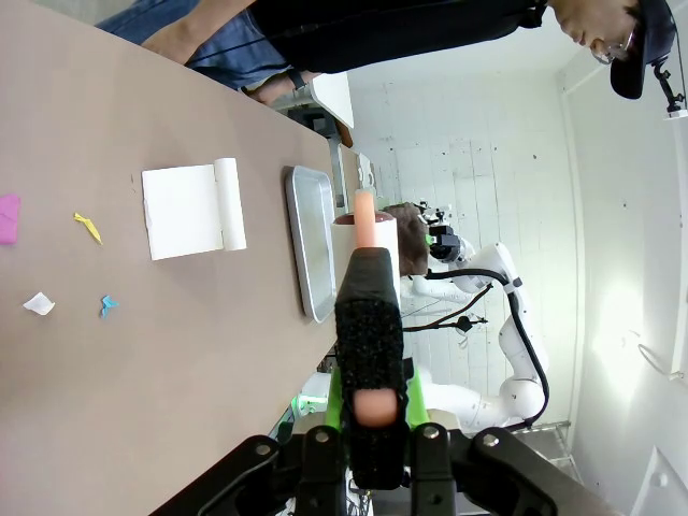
> Can you tell me which is farther away, the spot at pixel [582, 381] or the lint roller at [368, 312]?
A: the spot at pixel [582, 381]
B: the lint roller at [368, 312]
A: the spot at pixel [582, 381]
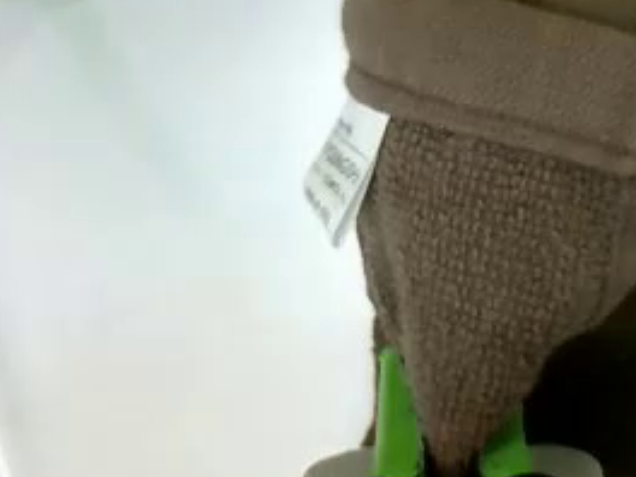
> Can you tell me which is farther away, the spot at pixel [552, 95] or the spot at pixel [316, 61]?
A: the spot at pixel [552, 95]
B: the spot at pixel [316, 61]
B: the spot at pixel [316, 61]
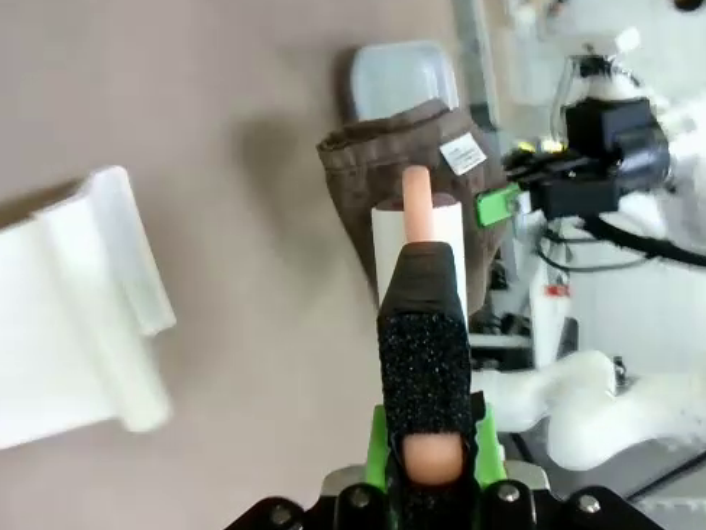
> Can you tell me which is farther away, the spot at pixel [143, 57] or the spot at pixel [667, 12]?
A: the spot at pixel [143, 57]
B: the spot at pixel [667, 12]
B: the spot at pixel [667, 12]
